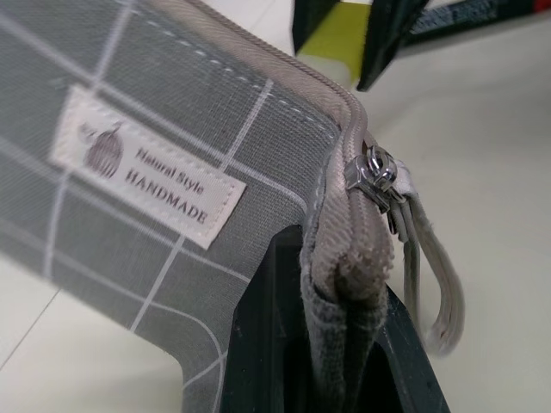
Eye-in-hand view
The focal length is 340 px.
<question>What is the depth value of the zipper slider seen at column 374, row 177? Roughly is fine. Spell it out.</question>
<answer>seven centimetres</answer>
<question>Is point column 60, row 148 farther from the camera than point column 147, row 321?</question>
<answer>no</answer>
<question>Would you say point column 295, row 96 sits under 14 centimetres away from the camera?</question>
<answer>yes</answer>
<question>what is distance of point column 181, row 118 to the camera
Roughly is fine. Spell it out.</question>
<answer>nine centimetres</answer>
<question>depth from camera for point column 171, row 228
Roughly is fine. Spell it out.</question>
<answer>ten centimetres</answer>
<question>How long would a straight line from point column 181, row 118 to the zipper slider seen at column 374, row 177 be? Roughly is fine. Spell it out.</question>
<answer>five centimetres</answer>
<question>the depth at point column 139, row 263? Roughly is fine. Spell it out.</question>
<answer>eleven centimetres</answer>
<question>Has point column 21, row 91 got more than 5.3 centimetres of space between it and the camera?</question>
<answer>yes</answer>
